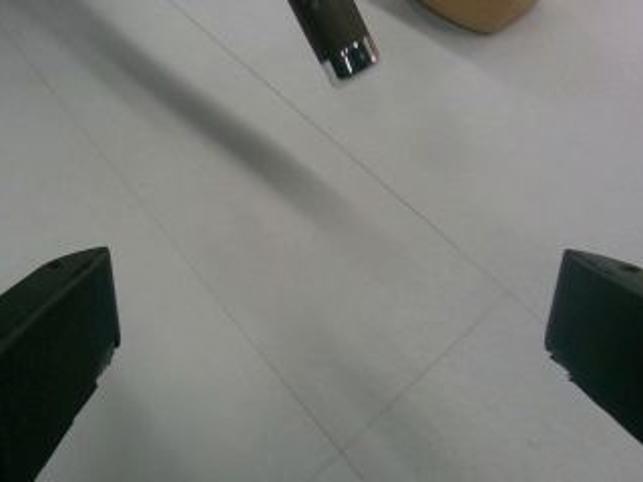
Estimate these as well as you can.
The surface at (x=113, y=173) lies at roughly 0.21 m from the camera.
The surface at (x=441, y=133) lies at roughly 0.22 m from the camera.
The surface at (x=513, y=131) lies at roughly 0.22 m from the camera.
